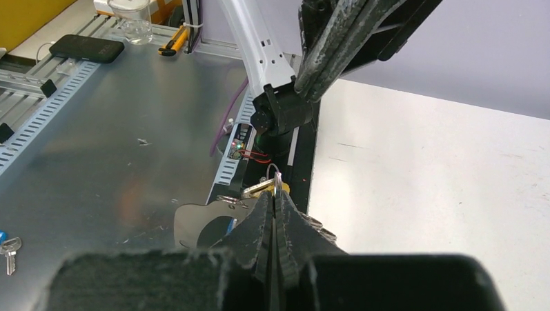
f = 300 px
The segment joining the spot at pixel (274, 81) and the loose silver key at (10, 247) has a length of 44.7 cm.
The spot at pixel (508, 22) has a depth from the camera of 61.0 cm.
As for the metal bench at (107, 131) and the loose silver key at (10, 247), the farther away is the metal bench.
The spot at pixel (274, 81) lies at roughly 45.2 cm from the camera.
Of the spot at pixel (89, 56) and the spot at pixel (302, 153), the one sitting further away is the spot at pixel (89, 56).
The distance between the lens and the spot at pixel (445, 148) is 60.7 cm.
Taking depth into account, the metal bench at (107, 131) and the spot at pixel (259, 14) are 35.3 cm apart.
